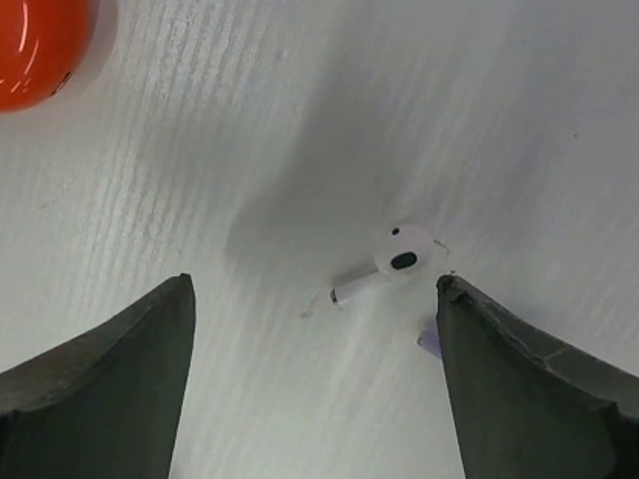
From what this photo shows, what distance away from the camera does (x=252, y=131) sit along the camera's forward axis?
0.15 meters

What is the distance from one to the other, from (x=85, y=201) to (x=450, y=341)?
10.5 centimetres

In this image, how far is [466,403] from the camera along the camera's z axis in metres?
0.12

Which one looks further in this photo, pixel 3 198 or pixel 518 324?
pixel 3 198

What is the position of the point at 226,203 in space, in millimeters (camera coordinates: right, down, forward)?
(-25, -10, 161)

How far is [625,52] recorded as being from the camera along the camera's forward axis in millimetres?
138

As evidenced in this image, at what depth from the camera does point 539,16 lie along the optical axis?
13.8 cm

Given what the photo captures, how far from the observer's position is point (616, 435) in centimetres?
6.1

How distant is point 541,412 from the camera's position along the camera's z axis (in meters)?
0.08

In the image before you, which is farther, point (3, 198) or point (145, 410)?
point (3, 198)

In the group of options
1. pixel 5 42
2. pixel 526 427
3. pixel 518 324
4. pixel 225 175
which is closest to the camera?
pixel 526 427

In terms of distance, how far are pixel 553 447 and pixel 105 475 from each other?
0.06 meters

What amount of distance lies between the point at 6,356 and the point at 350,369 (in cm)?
10.7

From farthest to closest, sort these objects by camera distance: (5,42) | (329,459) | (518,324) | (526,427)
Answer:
(329,459) > (5,42) > (518,324) > (526,427)

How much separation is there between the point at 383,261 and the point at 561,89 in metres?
0.06

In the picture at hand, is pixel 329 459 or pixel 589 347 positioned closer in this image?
pixel 589 347

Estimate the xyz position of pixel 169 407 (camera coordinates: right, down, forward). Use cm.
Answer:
(-3.1, 3.5, 12.5)

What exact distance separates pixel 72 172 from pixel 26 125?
0.056ft

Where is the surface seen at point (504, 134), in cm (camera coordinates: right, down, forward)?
(4.6, -2.6, 14.8)

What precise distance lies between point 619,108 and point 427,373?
0.09 meters

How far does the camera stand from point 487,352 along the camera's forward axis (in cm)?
10.6

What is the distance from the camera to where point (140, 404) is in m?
0.10

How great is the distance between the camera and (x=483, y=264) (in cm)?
16.0
